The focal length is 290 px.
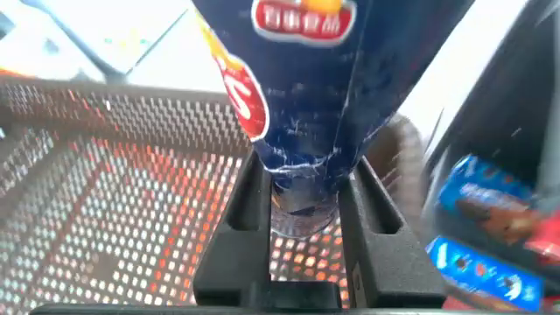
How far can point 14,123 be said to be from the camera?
1.270 ft

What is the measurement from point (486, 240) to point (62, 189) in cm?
65.7

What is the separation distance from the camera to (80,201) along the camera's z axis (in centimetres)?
32.9

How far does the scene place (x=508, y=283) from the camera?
1.272ft

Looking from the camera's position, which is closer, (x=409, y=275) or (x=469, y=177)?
(x=409, y=275)

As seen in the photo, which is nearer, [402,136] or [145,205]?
[402,136]

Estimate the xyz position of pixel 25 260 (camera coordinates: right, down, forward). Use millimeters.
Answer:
(-275, 106, 305)

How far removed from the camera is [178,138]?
0.330 metres

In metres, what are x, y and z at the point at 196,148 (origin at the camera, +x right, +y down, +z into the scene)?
(-0.098, -0.015, 0.332)

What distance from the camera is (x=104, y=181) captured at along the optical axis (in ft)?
1.105

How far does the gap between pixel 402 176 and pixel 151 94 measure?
25.2 cm

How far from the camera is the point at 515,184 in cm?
44.8

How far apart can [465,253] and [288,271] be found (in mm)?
314

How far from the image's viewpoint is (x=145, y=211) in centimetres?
31.1

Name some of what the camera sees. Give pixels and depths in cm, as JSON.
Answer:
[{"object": "blue package", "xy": [484, 270], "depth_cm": 40.1}]

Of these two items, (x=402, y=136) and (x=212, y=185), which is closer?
(x=402, y=136)

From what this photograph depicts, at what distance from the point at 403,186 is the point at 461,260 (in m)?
0.296

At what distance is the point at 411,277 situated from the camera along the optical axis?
0.065 m
